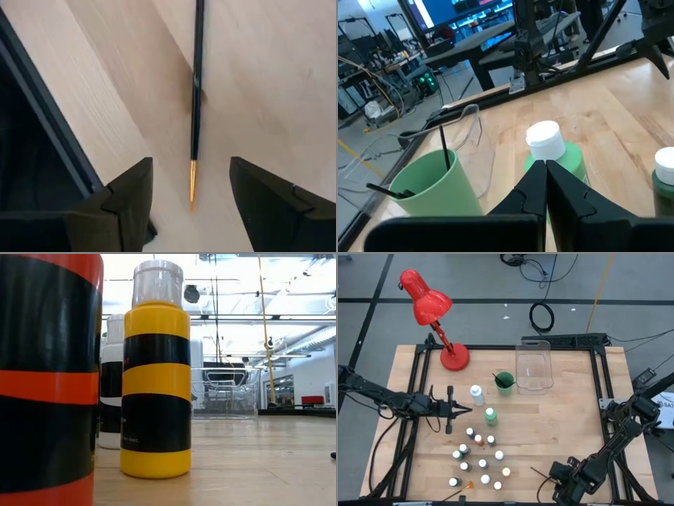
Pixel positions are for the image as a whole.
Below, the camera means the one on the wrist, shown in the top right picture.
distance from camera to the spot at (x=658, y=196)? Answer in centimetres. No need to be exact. 20 cm, roughly.
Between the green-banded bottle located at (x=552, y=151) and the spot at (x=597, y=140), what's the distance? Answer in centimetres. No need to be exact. Approximately 26 cm.
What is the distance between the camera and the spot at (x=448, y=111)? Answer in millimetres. That's 783 mm.
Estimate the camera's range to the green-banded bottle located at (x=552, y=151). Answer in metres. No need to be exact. Close to 0.17 m.
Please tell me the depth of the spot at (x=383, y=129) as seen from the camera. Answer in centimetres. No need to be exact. Approximately 376 cm.
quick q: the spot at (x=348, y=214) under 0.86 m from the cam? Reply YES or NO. NO
